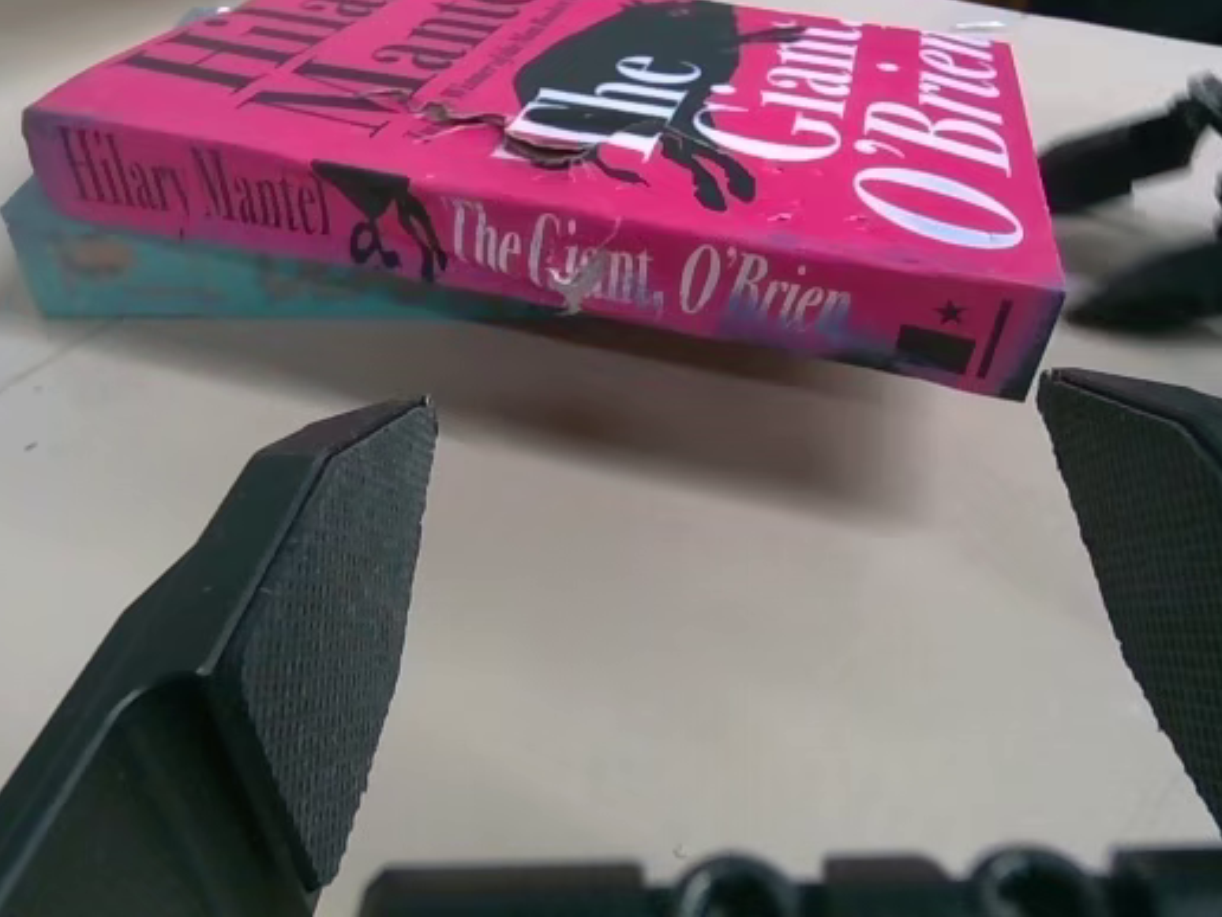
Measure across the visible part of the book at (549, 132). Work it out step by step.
Real span ≈ 24.2 cm
Opposite edges: (125, 52), (1051, 228)
Apparent span = √((1051 - 125)² + (228 - 52)²) = 943 px
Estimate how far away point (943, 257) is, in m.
0.193
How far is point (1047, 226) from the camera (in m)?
0.208
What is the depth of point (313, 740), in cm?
6.9
